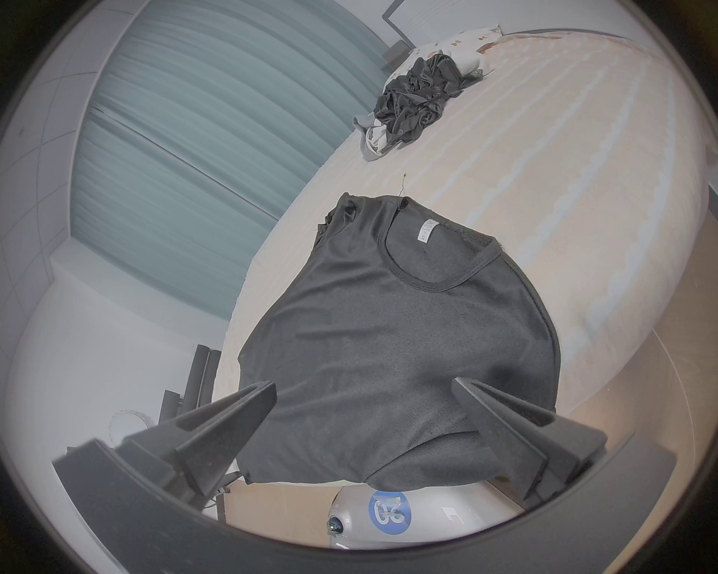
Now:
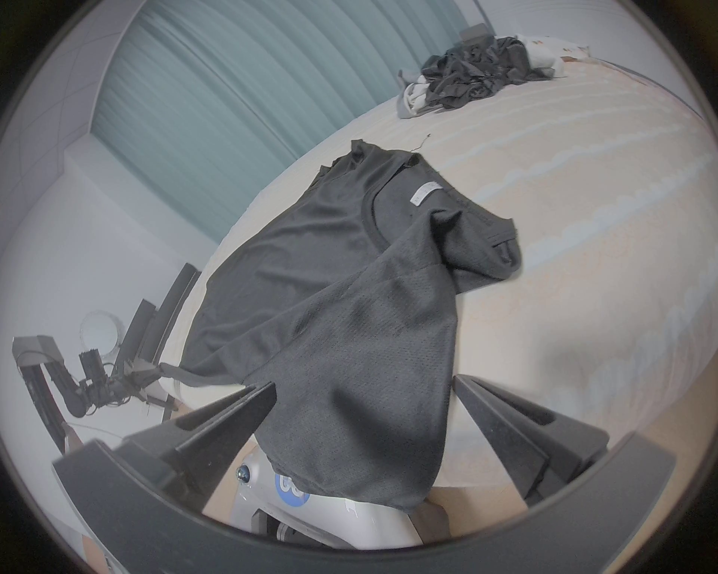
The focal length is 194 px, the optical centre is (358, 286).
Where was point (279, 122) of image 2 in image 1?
[250, 190]
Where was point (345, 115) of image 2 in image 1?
[307, 165]
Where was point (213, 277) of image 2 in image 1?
[244, 351]
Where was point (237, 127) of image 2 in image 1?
[213, 205]
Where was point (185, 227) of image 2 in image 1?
[188, 310]
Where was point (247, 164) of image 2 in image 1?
[232, 236]
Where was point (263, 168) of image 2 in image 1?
[248, 236]
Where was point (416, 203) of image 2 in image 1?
[424, 240]
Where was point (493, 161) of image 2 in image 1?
[468, 187]
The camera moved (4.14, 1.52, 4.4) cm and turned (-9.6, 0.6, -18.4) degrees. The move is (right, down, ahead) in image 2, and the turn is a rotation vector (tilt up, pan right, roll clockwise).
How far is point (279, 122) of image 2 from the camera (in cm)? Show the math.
In image 1: (250, 190)
Lens distortion: too large to triangulate
Depth: about 118.6 cm
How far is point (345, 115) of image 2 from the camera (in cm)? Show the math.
In image 1: (307, 165)
Lens distortion: too large to triangulate
Depth: about 116.2 cm
